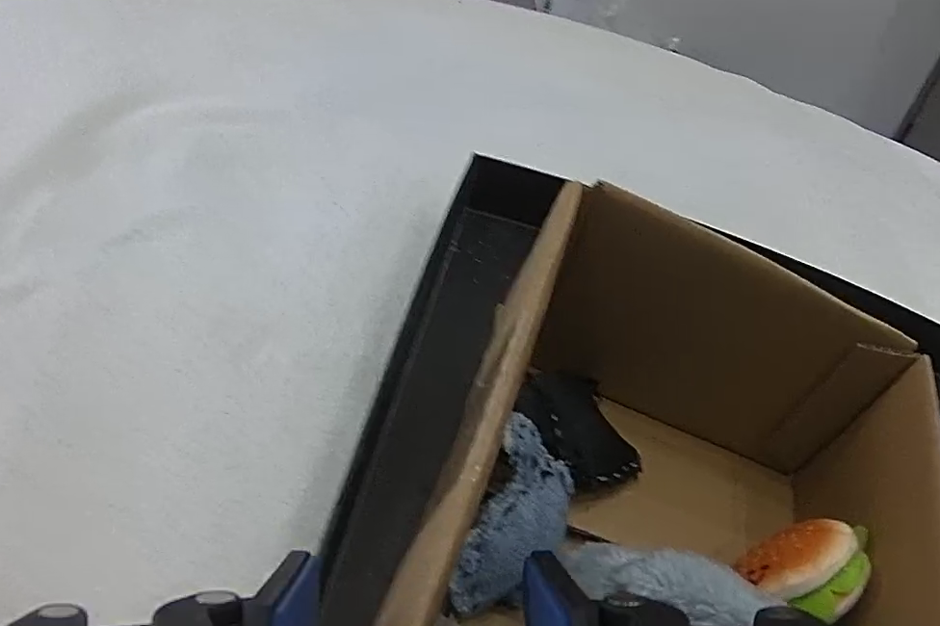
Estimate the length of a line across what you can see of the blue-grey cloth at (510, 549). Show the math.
Physical span ~ 5.2 cm
Edges: (490, 607), (546, 449)
Span in the image = sqrt((546 - 490)**2 + (607 - 449)**2) = 168 px
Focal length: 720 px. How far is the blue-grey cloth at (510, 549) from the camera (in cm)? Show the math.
Depth = focal length * physical span / span in the image = 720 * 5.2 / 168 = 22.3 cm
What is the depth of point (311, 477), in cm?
26.8
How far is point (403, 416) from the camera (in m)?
0.286
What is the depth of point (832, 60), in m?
1.372
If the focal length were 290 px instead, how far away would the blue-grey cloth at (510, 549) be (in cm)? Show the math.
Depth = focal length * physical span / span in the image = 290 * 5.2 / 168 = 9.0 cm
